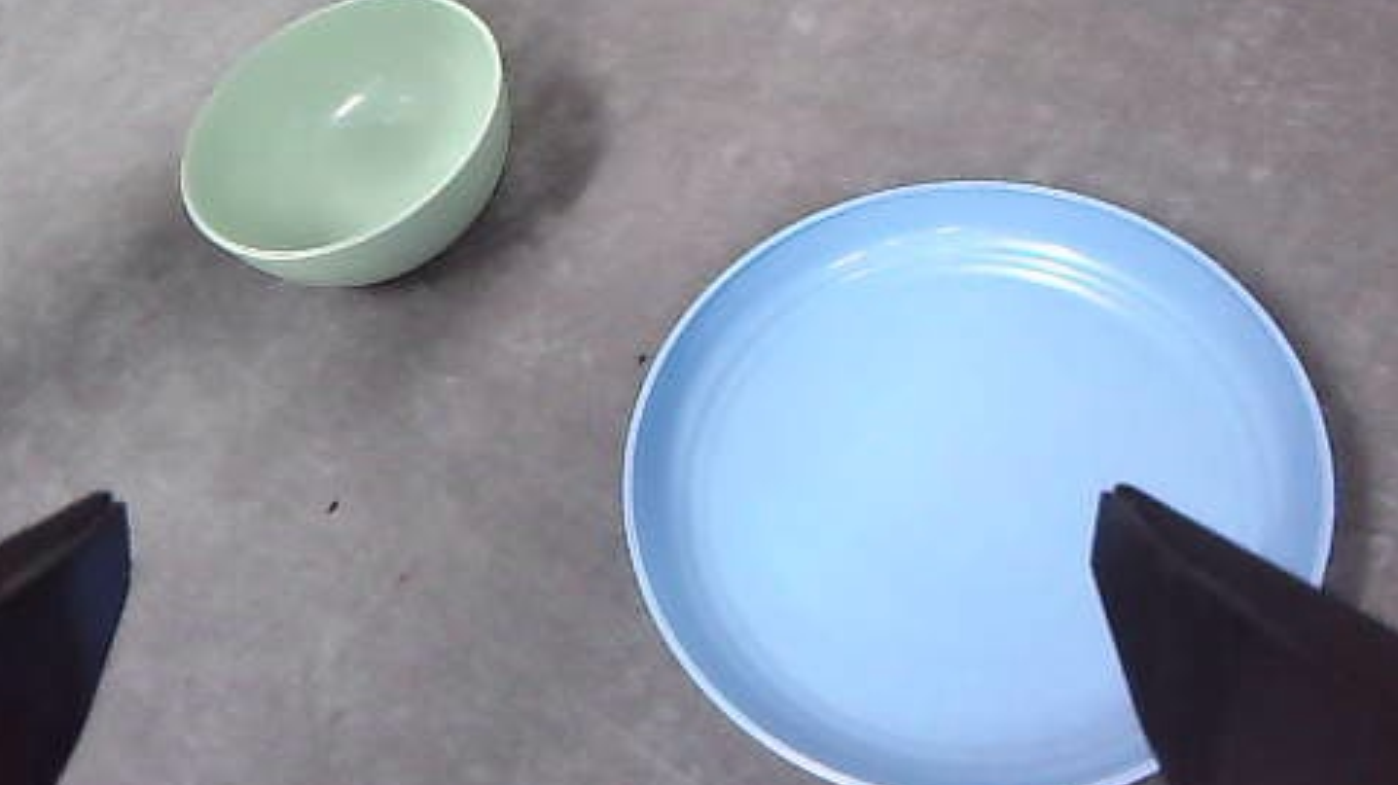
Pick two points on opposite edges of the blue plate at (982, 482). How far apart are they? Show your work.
True size ≈ 20.1 cm
Edges: (751, 734), (1183, 243)
Apparent size = sqrt((1183 - 751)^2 + (734 - 243)^2) = 654 px
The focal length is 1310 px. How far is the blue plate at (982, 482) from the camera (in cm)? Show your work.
Distance = focal length * true size / apparent size = 1310 * 20.1 / 654 = 40.3 cm
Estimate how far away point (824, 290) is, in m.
0.46
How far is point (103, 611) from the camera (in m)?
0.12
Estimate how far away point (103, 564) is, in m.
0.12
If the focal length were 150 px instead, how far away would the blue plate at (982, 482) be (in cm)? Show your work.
Distance = focal length * true size / apparent size = 150 * 20.1 / 654 = 4.6 cm
